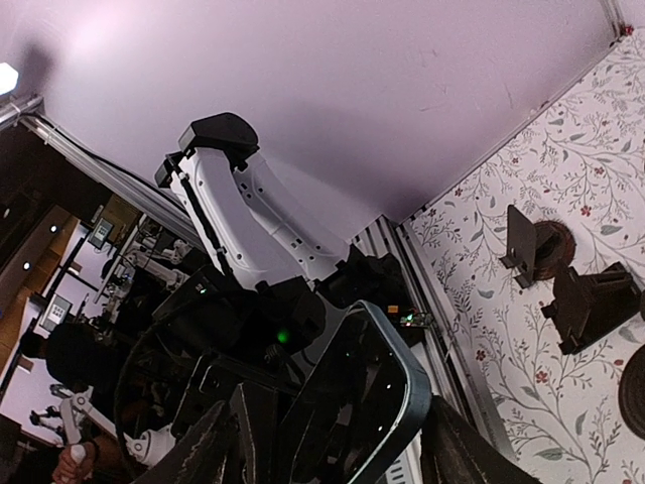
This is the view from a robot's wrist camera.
Operator: Tell me the distance from the viewpoint to the spot at pixel x=50, y=140. I need it in millimeters.
Robot: 509 mm.
Operator: Pick the nearer of the spot at pixel x=438, y=368 and the spot at pixel x=586, y=300.
Robot: The spot at pixel x=586, y=300.
Operator: Is the spot at pixel x=497, y=381 farther from the camera than the spot at pixel x=120, y=298?
Robot: No.
